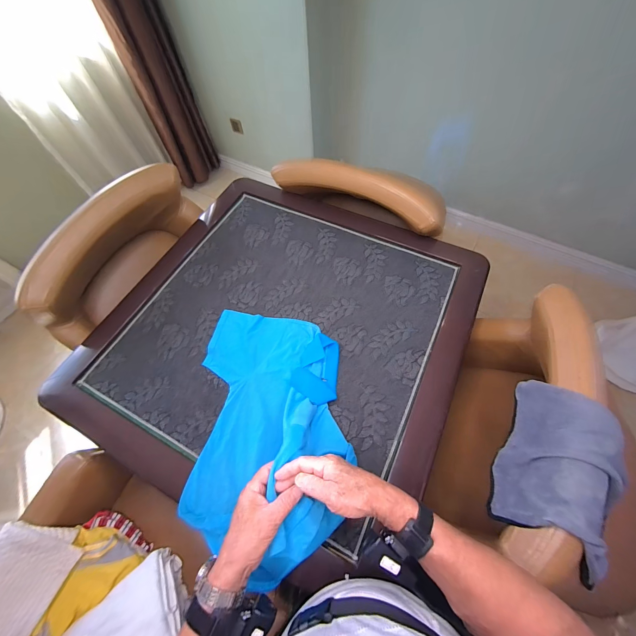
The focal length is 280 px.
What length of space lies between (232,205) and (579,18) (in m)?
1.61

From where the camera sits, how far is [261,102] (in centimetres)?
178.9

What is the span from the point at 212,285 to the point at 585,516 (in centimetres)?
92.1

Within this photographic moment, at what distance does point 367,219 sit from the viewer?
1075 millimetres

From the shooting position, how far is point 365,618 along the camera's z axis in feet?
1.03

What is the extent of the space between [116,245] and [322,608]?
47.34 inches

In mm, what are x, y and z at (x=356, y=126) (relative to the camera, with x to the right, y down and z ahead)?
(254, -1247, 1837)

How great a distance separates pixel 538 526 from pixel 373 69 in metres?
2.06

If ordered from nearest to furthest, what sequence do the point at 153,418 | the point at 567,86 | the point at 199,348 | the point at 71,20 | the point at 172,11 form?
the point at 153,418
the point at 199,348
the point at 567,86
the point at 71,20
the point at 172,11

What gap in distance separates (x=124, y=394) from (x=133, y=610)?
1.593 ft

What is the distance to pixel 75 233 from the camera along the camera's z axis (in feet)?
2.37

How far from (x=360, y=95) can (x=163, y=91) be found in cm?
120.7

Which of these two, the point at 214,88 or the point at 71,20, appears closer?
the point at 71,20

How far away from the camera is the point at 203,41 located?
165.5 cm

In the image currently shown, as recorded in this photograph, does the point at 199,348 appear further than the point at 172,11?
No

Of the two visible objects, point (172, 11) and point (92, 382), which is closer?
point (92, 382)

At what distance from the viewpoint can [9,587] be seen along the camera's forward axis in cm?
60.8

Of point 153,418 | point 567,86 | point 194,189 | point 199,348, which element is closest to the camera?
point 153,418

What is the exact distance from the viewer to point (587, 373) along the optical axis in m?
0.47

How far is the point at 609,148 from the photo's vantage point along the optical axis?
51.31 inches

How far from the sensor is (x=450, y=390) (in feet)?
2.32

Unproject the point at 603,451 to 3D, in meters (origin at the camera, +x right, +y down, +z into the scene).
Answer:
(0.422, 0.198, 0.417)

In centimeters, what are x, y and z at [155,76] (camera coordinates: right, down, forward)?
(-95.5, -141.9, 165.7)
